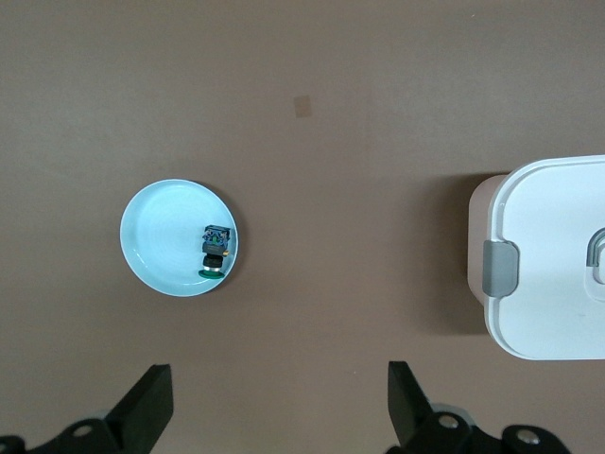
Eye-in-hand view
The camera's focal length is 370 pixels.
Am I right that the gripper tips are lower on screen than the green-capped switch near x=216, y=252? Yes.
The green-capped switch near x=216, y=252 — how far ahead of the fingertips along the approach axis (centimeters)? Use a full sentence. Depth-wise, along the approach, the green-capped switch near x=216, y=252 lies in front of the fingers by 38.8 cm.
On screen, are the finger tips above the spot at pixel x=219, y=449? Yes.
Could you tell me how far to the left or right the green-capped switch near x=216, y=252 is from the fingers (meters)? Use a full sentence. The off-center distance of the green-capped switch near x=216, y=252 from the gripper centerline is 0.125 m left.
